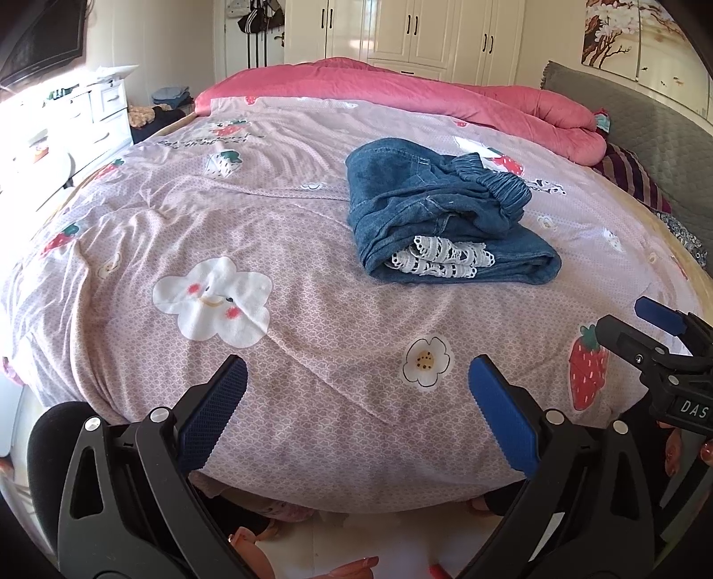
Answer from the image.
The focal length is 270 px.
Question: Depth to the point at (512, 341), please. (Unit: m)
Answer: ~0.17m

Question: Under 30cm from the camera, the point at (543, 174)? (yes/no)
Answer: No

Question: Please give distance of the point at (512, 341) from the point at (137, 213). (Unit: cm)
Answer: ~39cm

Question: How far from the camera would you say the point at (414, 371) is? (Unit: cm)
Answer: ~16cm

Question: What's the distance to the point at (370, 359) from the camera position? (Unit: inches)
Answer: ~6in

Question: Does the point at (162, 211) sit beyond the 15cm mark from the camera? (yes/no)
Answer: Yes

